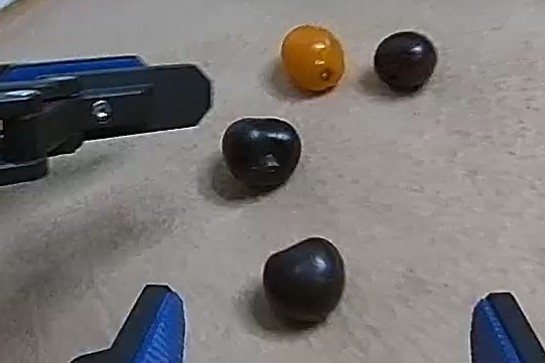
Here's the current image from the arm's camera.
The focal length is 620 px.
Would the small orange fruit located at [313, 56] be narrow enough for fingers opened to 0.4 in? (Y/N)

N.

Robot gripper fingers open to 0.4 in: is the dark round fruit located at [302, 280] narrow enough to fit between them? (Y/N)

N.

Imagine sliding the small orange fruit located at [313, 56] to where the dark round fruit located at [302, 280] is: how far left/right, up/down and forward/back does it go, by the camera's axes? Report lengths in inches. Positive means right and up and forward.

(-0.1, -2.8, -2.5)

